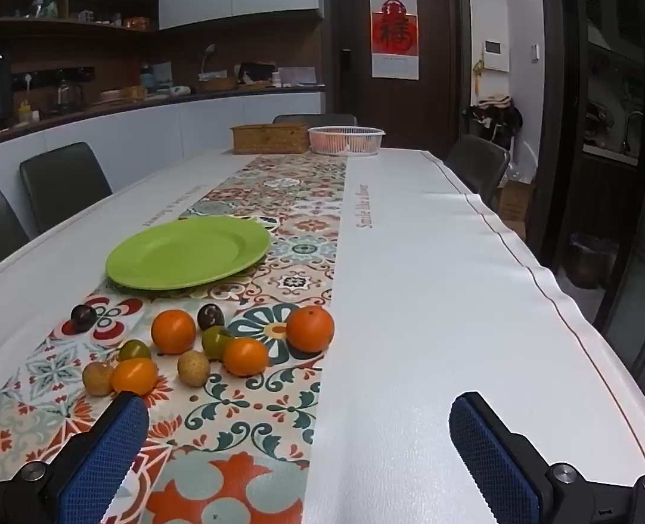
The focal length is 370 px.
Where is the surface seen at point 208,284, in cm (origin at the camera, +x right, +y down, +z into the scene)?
(-12.9, 2.5, 40.2)

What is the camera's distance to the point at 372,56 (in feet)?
7.437

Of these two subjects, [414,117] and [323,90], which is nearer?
[323,90]

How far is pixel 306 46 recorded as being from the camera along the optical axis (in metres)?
2.100

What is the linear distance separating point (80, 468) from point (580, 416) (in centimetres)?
31.6

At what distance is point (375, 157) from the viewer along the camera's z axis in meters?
1.141

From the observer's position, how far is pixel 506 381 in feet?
0.866

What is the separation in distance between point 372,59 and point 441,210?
6.861 ft

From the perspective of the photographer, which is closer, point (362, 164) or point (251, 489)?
point (251, 489)

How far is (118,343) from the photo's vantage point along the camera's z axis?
0.304 metres

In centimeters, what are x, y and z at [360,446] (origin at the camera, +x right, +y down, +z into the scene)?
(2.6, 11.9, 21.6)

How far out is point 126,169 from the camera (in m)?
1.546

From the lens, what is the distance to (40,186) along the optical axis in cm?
95.3

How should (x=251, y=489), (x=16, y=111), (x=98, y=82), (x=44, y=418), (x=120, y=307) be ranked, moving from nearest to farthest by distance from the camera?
(x=251, y=489) < (x=44, y=418) < (x=120, y=307) < (x=16, y=111) < (x=98, y=82)

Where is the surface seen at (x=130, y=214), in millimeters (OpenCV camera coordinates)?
(-382, -100, 661)

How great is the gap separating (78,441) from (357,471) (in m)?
0.175

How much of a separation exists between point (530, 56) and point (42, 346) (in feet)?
7.969

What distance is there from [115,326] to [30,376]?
10.7 cm

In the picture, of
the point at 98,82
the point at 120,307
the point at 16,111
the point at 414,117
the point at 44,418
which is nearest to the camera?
the point at 44,418

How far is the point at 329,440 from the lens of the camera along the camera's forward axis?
8.68 inches

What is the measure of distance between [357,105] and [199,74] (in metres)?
1.119

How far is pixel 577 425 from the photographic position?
21.3 cm
